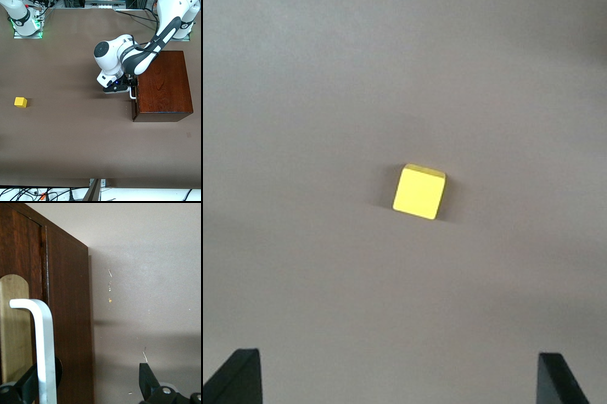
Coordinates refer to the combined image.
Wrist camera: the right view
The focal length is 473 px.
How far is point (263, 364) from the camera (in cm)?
63.9
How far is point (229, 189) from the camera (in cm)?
59.5
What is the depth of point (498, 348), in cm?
62.0
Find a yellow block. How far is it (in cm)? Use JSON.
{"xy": [419, 190], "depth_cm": 53.5}
